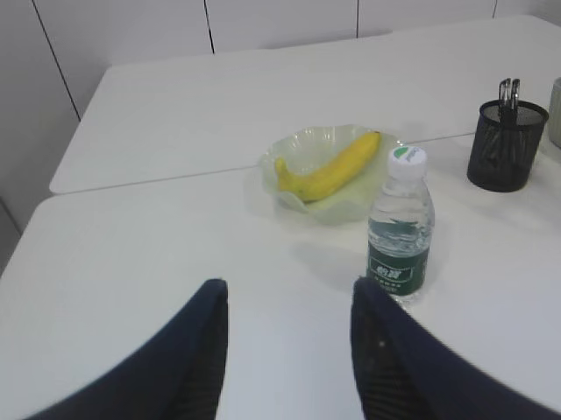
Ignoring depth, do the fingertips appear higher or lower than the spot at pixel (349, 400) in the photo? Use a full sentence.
The fingertips are higher in the photo.

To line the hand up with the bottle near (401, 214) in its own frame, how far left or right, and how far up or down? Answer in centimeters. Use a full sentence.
The in-plane displacement from the gripper axis to the bottle near (401, 214) amounts to 10.2 cm to the right and 7.6 cm down.

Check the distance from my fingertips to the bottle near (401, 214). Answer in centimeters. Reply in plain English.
Straight-line range from the fingertips to the bottle near (401, 214): 28.0 cm.

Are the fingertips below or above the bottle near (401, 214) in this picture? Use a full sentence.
In the picture, the fingertips are below the bottle near (401, 214).

